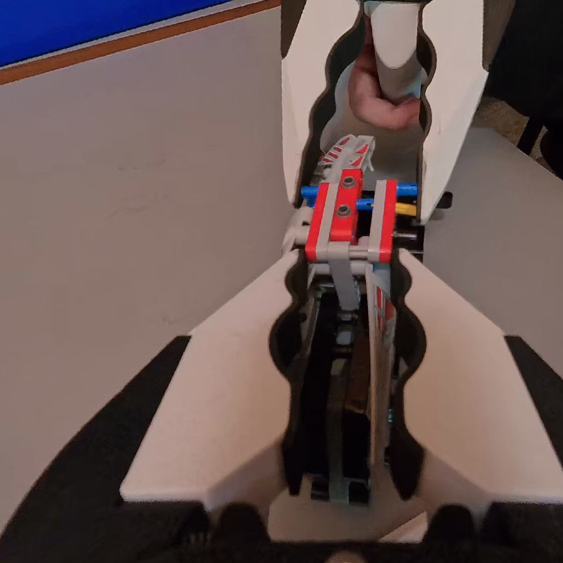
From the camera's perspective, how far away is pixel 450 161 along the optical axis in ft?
0.506

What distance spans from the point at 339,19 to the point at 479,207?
0.158m

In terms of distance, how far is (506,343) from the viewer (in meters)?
0.085

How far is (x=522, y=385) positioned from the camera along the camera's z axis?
74mm

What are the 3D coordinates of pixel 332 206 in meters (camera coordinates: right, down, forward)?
(0.021, -0.028, 0.156)

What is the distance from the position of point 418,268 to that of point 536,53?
246mm

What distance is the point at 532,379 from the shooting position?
0.246 feet

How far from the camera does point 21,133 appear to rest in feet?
1.140

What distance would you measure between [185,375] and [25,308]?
20.9 cm

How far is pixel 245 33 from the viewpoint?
1.361 ft

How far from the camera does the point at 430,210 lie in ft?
0.504

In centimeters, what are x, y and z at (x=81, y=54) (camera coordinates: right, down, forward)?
(-17.0, -20.0, 40.7)

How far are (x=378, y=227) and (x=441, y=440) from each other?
9.2 cm

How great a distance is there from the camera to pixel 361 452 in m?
0.146

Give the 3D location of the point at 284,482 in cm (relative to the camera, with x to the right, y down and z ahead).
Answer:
(0.1, 3.8, 7.5)

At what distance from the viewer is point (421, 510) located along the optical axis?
0.173m
